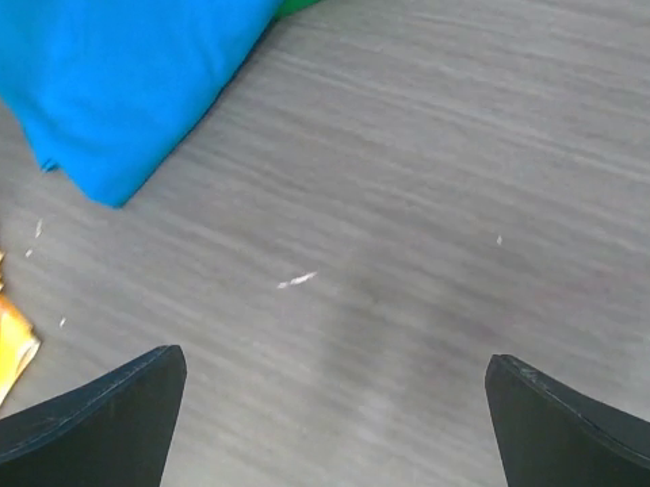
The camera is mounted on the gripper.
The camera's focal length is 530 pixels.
The lateral correction needed for the soft bright blue cotton t-shirt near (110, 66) is to the left.
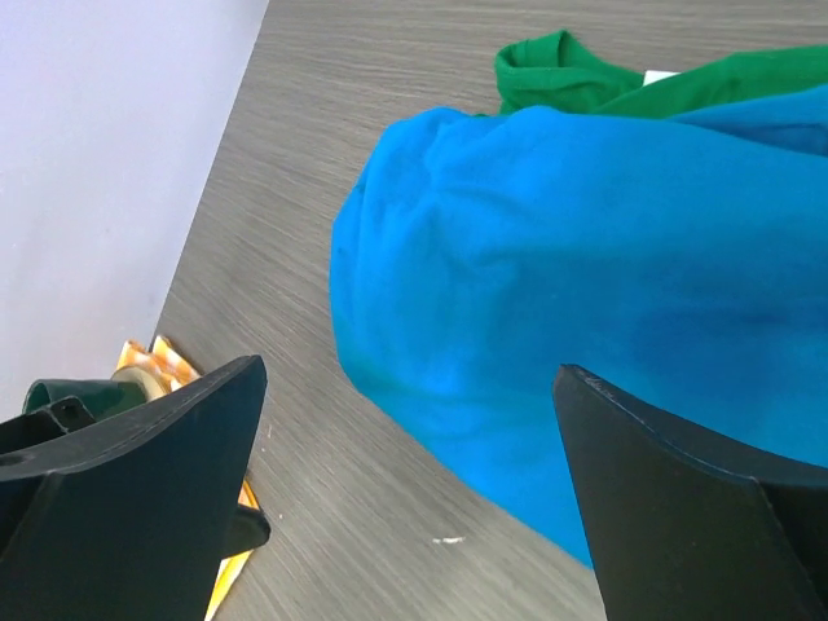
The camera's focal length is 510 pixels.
The lateral correction needed for the green t-shirt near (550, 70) is to the right.
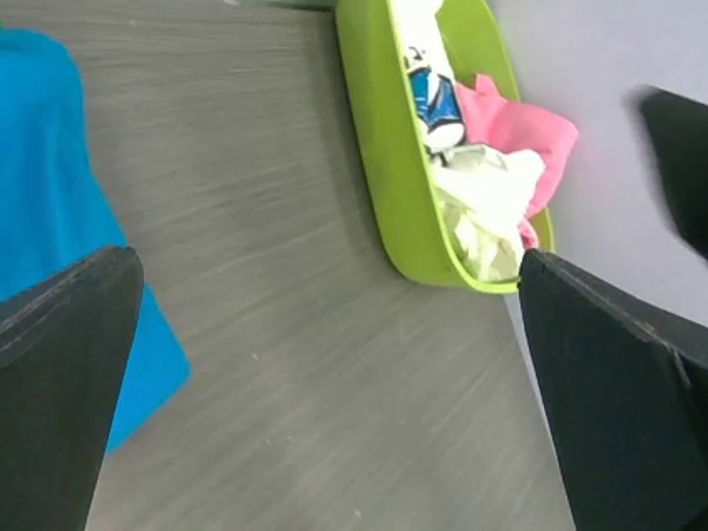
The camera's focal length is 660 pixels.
The lateral correction needed for the lime-green basket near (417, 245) is to the right.
